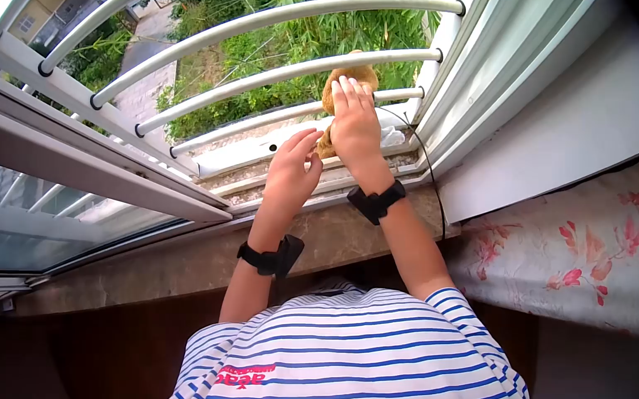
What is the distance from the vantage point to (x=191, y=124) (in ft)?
17.507

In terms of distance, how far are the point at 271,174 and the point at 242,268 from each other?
5.55 inches

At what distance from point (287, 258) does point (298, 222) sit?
0.100 m

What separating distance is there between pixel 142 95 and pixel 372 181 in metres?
8.505

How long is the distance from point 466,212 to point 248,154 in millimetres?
436

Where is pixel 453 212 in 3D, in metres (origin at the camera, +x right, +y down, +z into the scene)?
(0.258, 0.018, 0.444)

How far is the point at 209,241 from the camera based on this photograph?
483 mm

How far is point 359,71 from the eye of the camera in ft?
1.380

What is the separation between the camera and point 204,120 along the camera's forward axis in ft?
17.311

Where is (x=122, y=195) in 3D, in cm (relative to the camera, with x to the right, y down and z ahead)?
(-22.5, -1.4, 23.1)

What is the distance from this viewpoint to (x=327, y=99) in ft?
1.290

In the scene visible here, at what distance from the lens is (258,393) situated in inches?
6.35

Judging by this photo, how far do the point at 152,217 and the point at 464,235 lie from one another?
701mm

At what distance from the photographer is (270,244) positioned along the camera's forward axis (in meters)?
0.351

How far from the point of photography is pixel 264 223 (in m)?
0.344

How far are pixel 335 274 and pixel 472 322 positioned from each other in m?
0.827

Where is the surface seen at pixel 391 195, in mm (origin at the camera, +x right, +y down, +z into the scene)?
(103, -7, 357)

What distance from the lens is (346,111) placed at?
0.359 metres
